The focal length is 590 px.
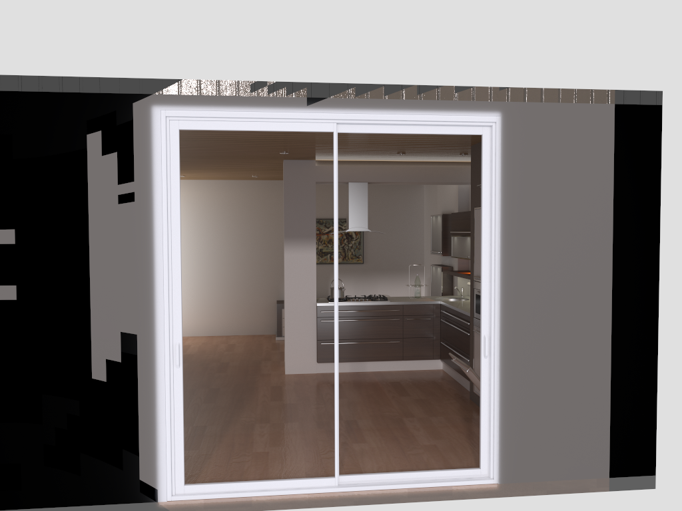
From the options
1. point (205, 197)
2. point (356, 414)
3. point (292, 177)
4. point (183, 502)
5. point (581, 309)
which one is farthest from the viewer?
point (205, 197)

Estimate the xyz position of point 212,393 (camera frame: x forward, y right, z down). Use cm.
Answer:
(659, -143, 154)

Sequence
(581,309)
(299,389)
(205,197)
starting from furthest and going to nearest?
(205,197)
(299,389)
(581,309)

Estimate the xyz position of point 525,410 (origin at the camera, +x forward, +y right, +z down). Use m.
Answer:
(4.21, 1.31, 1.10)

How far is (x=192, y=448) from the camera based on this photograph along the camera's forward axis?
493 centimetres

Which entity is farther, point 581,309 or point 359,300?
point 359,300

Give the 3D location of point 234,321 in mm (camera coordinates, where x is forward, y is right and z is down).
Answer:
(10285, -1862, 1154)

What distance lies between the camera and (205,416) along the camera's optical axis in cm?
578

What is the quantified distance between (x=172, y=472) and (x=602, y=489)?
306 centimetres

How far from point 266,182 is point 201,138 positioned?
182 inches

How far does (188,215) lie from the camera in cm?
1013

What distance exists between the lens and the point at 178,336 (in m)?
3.94

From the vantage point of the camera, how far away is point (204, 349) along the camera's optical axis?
29.7 ft

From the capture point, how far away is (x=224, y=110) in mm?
3890

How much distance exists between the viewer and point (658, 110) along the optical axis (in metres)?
4.23

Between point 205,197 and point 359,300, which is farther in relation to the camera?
point 205,197

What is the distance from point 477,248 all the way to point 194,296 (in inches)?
226

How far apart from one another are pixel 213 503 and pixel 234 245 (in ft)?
21.6

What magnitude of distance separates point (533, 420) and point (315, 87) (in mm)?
2789

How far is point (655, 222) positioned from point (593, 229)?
0.48 m

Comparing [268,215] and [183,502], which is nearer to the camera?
[183,502]

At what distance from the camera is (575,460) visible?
168 inches

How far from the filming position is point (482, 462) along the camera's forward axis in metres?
4.25
